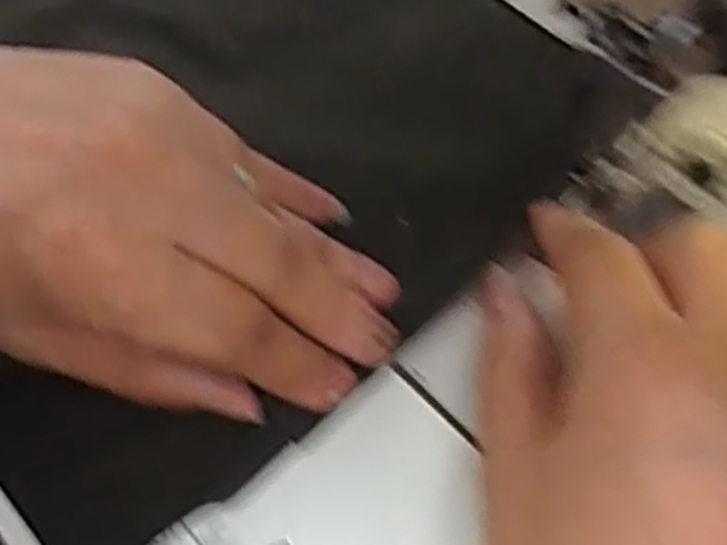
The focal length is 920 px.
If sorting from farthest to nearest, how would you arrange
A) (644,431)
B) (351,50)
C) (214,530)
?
1. (351,50)
2. (214,530)
3. (644,431)

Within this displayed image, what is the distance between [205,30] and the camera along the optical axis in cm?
30.2

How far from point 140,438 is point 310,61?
0.13m

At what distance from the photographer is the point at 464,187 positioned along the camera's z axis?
28.7cm

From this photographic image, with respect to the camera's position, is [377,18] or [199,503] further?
[377,18]

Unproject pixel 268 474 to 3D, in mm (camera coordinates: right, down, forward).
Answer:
(-26, 52, 245)

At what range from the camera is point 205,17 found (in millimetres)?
303

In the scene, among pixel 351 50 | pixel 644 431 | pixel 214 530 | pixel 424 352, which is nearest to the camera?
pixel 644 431

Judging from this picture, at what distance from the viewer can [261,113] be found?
29.4 cm

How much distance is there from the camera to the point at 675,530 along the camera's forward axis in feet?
0.62

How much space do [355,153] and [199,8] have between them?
0.248 feet

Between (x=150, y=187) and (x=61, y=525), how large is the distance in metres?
0.10

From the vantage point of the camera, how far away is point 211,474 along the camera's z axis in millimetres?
243

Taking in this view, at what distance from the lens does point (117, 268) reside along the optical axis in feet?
0.61

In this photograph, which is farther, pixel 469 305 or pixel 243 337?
pixel 469 305

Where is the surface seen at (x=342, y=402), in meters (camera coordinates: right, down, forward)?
(-0.007, 0.034, 0.253)

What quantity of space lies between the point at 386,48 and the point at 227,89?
0.06 meters

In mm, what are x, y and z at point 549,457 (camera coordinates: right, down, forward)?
(39, 39, 210)

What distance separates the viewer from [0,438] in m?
0.24

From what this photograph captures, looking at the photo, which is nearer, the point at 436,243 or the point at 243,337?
the point at 243,337

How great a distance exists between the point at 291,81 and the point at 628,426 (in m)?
0.16

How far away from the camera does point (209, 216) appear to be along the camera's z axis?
0.20m
